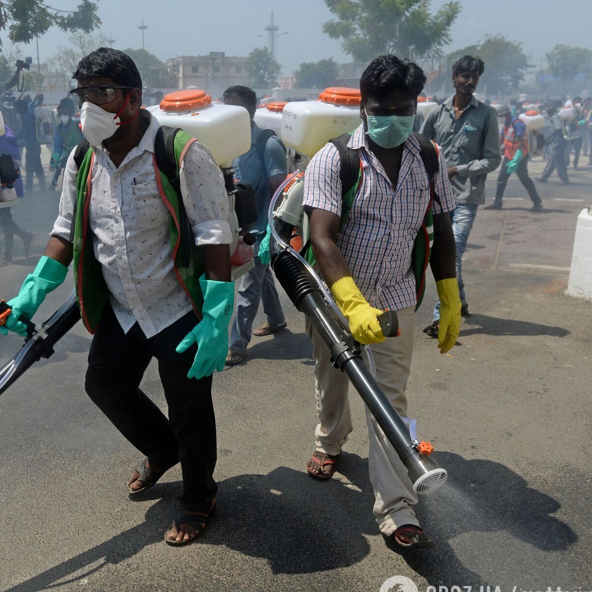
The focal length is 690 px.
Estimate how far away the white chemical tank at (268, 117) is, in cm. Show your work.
Edge pixels: (287, 102), (279, 136)
Real span: about 26.4 cm
Span in pixels = sqrt((287 - 279)^2 + (136 - 102)^2) = 35 px
Depth = focal length * real span / span in pixels = 690 * 26.4 / 35 = 520.5 cm
